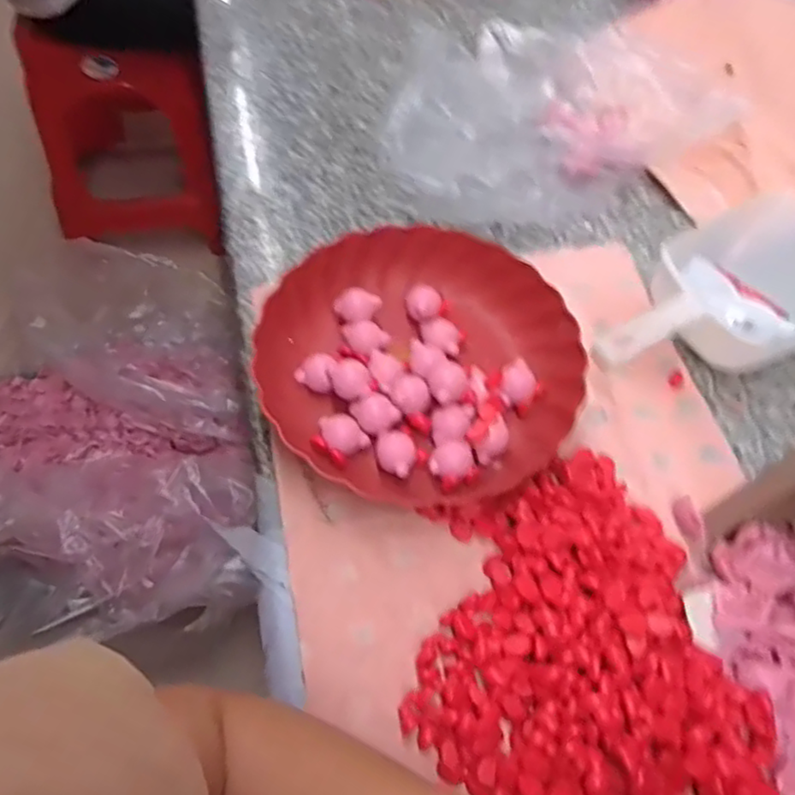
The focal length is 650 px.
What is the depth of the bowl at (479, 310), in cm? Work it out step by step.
Edges: (251, 362), (588, 362)
True size ≈ 26.3 cm
Size in the image = 588 − 251 = 337 px
Distance from the camera = focal length × true size ÷ size in the image = 650 × 26.3 ÷ 337 = 50.7 cm
